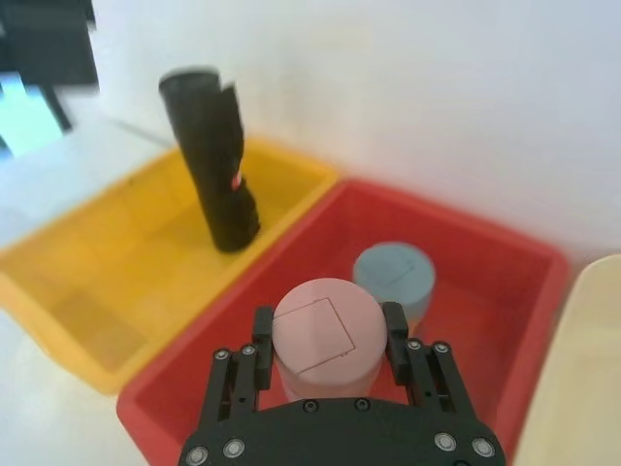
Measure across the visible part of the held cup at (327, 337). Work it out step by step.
Actual size ≈ 4.6 cm
Edges: (273, 340), (386, 334)
Apparent size = √((386 − 273)² + (340 − 334)²) = 113 px
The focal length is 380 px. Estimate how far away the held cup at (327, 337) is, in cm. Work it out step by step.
Depth = focal length × actual size ÷ apparent size = 380 × 4.6 ÷ 113 = 15.5 cm
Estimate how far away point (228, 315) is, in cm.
24.9
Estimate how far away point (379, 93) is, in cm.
29.8
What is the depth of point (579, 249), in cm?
27.6
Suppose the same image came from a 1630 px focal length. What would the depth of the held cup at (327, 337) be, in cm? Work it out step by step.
Depth = focal length × actual size ÷ apparent size = 1630 × 4.6 ÷ 113 = 66.4 cm
